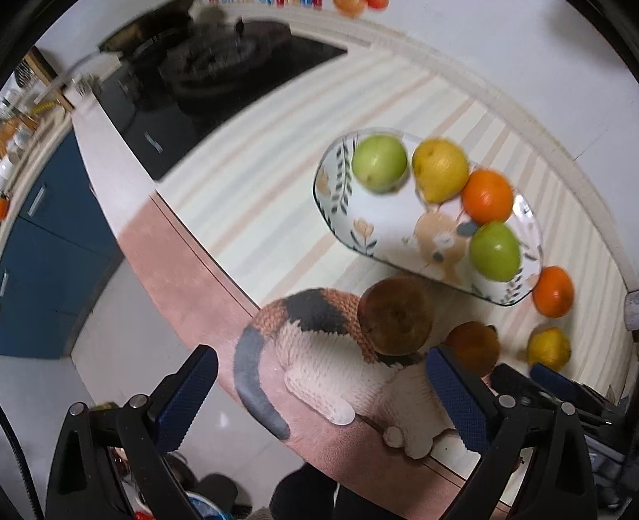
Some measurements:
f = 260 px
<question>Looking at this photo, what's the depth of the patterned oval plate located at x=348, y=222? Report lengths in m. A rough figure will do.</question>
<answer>0.25 meters</answer>
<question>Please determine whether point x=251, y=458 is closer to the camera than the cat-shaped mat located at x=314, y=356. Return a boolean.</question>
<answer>false</answer>
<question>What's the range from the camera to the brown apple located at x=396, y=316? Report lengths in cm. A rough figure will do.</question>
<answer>18 centimeters</answer>
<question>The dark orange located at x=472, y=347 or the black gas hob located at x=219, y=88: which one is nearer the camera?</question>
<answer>the dark orange</answer>
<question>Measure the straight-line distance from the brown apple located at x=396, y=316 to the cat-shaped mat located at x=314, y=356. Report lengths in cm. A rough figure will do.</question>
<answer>9 centimeters</answer>
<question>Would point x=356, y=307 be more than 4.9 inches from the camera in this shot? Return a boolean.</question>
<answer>true</answer>
